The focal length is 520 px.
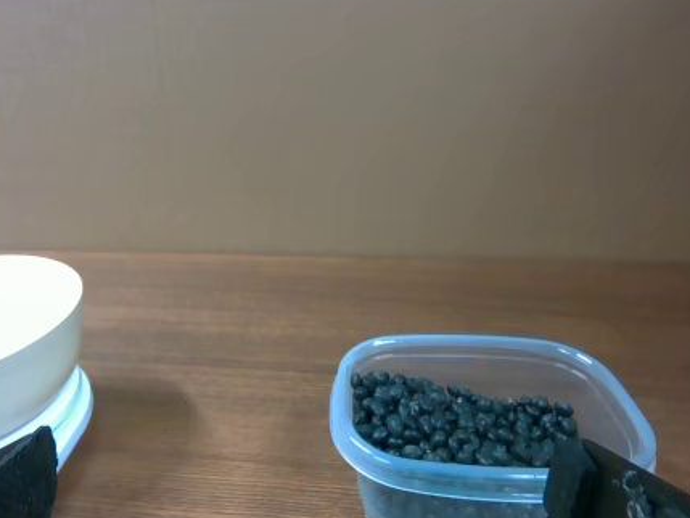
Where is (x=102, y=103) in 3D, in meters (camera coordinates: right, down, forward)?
(-0.277, -0.177, 0.578)

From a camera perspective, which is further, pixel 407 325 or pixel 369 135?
pixel 369 135

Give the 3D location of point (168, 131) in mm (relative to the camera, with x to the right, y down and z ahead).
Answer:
(-204, -147, 589)

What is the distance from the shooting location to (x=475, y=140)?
22.99 inches

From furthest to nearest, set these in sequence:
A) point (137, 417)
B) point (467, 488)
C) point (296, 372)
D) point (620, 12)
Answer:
point (620, 12)
point (296, 372)
point (137, 417)
point (467, 488)

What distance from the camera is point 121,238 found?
2.121 ft

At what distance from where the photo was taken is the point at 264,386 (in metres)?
0.406

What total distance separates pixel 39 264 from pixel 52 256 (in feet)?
0.973

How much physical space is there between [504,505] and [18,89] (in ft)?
2.085

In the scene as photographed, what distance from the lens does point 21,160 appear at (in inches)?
23.90

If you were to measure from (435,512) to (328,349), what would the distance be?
20.8cm

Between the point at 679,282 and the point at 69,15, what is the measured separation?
71.5cm

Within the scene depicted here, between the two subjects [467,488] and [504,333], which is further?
[504,333]

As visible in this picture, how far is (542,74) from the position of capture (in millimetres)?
554

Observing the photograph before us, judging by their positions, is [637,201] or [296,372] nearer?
[296,372]

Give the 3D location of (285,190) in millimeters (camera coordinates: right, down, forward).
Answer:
(-71, -80, 614)

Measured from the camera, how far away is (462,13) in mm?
532

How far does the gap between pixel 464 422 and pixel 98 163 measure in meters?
0.518

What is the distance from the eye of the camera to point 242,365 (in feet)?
1.409

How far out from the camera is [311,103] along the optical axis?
572 mm

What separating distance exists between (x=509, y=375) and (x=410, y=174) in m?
0.315

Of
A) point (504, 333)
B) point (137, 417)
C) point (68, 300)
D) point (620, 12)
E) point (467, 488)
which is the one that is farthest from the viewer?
point (620, 12)

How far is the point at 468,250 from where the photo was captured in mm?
638
